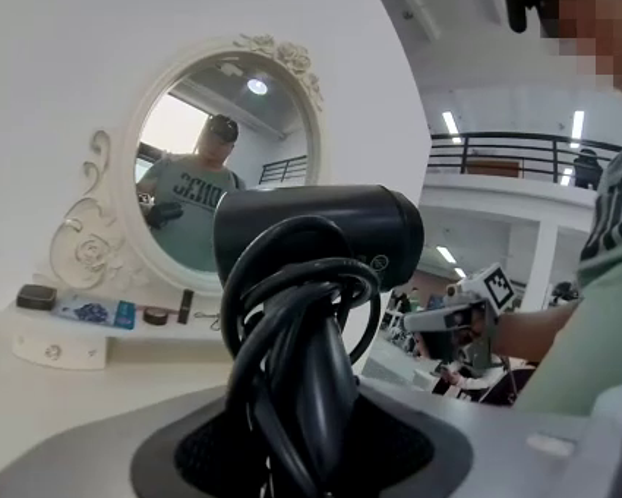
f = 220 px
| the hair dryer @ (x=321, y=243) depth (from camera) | 11.1 centimeters. |
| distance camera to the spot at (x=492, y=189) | 227.7 centimeters. |
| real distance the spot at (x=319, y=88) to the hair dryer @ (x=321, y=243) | 68.5 centimeters. |
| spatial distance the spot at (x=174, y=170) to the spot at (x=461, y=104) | 568.6 centimeters. |
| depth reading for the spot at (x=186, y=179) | 45.4 centimeters. |
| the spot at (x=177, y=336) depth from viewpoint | 35.6 centimeters. |
